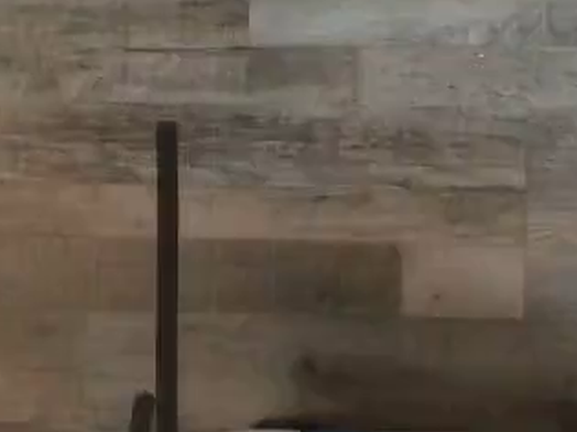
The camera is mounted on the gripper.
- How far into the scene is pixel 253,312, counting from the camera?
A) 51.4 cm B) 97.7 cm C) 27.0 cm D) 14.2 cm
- B) 97.7 cm
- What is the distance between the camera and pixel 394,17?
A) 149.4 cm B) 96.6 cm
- B) 96.6 cm
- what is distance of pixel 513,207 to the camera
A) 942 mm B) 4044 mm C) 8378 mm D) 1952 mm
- A) 942 mm
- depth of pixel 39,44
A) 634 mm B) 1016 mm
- B) 1016 mm
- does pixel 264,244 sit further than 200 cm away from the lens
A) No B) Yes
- A) No
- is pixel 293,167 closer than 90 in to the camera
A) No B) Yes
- B) Yes
